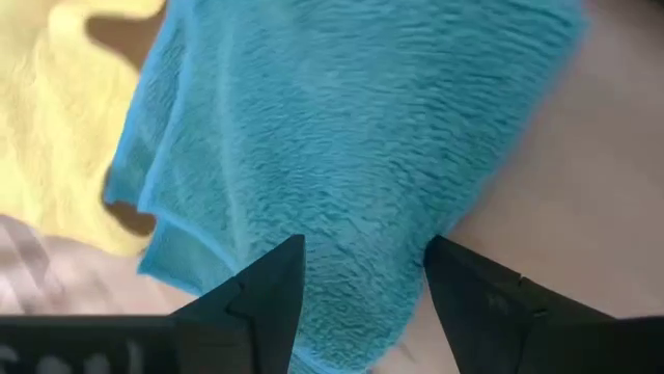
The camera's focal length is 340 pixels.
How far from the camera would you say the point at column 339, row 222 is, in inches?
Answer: Somewhere near 4.4 inches.
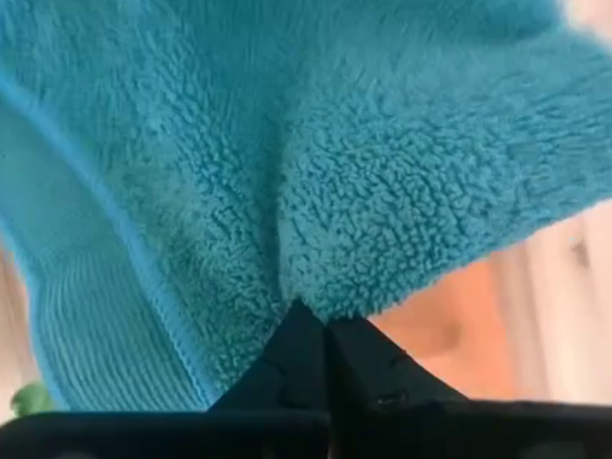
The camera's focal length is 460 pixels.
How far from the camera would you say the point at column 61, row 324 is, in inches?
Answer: Somewhere near 4.2 inches.
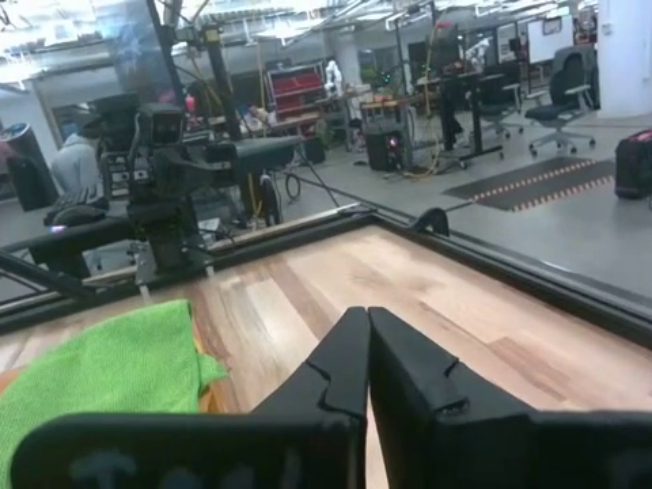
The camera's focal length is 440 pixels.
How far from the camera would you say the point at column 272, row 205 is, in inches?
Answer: Somewhere near 64.8 inches.
